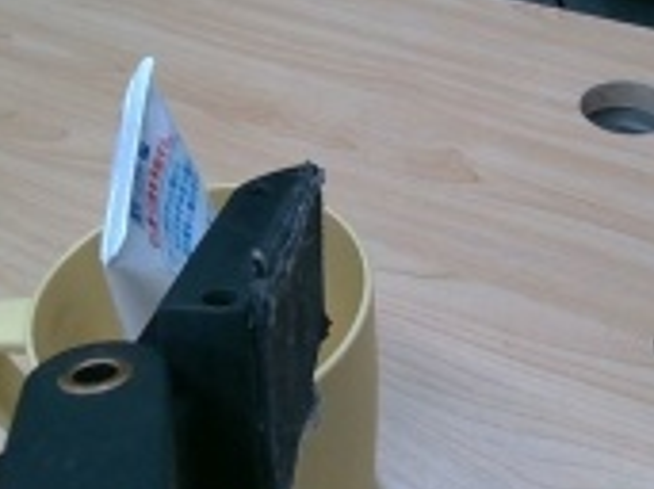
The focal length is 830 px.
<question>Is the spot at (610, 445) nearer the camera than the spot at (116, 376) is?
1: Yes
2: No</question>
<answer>2</answer>
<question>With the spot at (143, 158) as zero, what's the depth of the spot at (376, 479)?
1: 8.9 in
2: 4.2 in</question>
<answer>2</answer>
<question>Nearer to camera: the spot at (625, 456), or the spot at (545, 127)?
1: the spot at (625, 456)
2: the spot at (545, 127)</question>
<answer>1</answer>
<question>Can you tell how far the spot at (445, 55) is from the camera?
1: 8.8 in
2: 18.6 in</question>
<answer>2</answer>
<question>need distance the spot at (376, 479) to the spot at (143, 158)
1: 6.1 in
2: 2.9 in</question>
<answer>1</answer>
